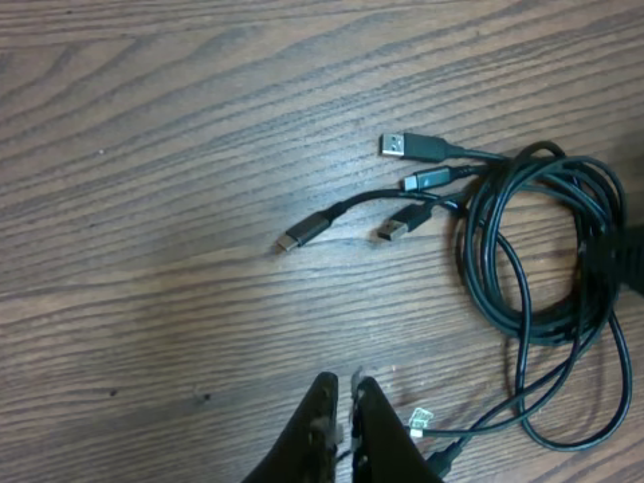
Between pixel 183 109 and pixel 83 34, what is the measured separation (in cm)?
6.1

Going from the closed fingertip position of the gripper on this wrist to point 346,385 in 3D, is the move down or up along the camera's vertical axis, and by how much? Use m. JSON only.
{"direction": "down", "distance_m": 0.047}

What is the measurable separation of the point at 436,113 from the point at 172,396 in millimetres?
215

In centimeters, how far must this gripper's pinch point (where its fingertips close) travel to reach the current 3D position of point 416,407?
17.3

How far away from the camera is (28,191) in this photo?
0.747 ft

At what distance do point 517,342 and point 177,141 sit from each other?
0.227 metres

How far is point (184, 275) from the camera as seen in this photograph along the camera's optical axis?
23.5 centimetres

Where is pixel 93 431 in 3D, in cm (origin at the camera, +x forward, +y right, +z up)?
(22.9, -11.6, -9.7)

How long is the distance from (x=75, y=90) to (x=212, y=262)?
112mm

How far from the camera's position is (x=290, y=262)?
0.793ft

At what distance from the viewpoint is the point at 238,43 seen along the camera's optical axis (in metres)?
0.241

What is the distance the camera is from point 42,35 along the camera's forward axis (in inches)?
9.04

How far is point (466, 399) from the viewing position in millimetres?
252

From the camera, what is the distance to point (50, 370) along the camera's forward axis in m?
0.227

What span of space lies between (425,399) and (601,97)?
220 millimetres

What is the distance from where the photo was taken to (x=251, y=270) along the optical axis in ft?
0.785

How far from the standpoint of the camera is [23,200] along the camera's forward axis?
22.7cm

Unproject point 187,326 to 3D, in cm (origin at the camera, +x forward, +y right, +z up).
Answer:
(23.5, -7.1, -4.5)

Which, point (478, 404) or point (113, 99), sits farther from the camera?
point (478, 404)

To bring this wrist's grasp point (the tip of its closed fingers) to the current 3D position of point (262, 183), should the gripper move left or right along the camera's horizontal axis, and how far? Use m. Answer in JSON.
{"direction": "left", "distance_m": 0.038}

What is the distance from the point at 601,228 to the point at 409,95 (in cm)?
14.0

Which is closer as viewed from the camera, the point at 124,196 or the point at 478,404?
the point at 124,196

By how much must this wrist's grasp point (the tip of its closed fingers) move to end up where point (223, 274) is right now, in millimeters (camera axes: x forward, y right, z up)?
(143, -58, 16)

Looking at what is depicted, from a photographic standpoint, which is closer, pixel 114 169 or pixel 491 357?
pixel 114 169

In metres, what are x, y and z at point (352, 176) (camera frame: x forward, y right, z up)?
(0.247, 0.017, 0.037)
